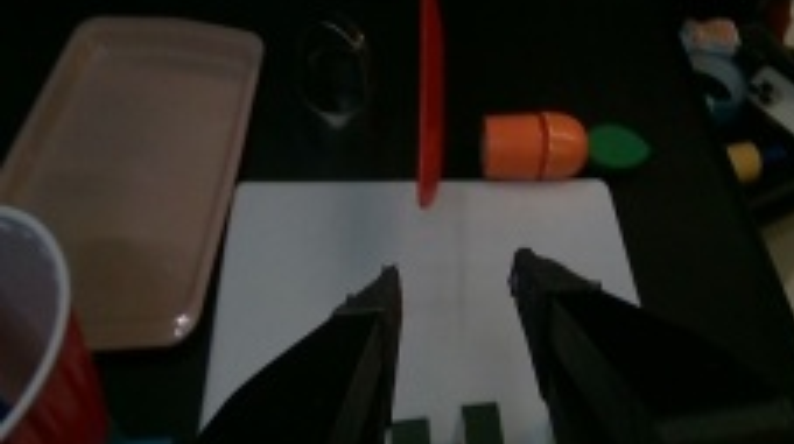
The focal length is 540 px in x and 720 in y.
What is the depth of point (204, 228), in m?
0.34
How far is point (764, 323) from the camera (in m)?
0.35
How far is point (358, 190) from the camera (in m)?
0.37
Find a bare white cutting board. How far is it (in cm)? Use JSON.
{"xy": [295, 253], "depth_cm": 34.0}
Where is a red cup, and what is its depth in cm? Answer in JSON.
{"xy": [50, 396], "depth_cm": 19.8}
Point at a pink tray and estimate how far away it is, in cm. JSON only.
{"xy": [131, 148], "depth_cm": 36.8}
